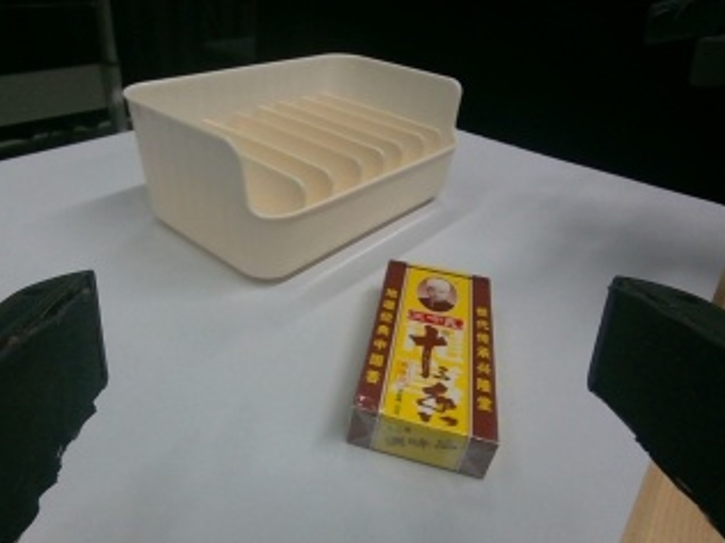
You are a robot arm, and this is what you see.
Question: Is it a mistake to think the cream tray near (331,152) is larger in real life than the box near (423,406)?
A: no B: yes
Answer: A

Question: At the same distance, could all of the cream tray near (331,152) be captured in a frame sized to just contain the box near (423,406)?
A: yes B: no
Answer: B

